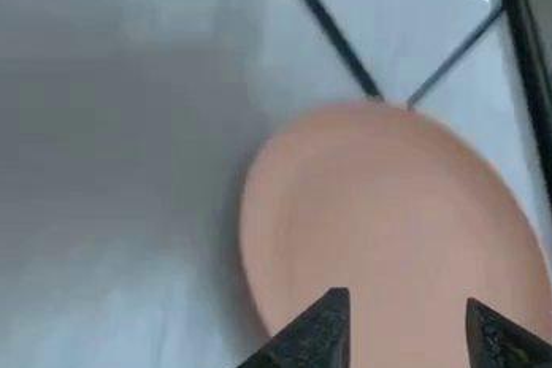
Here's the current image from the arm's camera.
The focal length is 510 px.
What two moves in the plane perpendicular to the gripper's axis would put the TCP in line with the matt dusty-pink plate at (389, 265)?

right: 1.1 centimeters / down: 7.1 centimeters

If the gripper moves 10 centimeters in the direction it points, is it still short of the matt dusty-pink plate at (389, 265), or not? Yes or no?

yes

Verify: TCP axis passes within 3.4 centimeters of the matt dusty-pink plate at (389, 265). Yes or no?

no

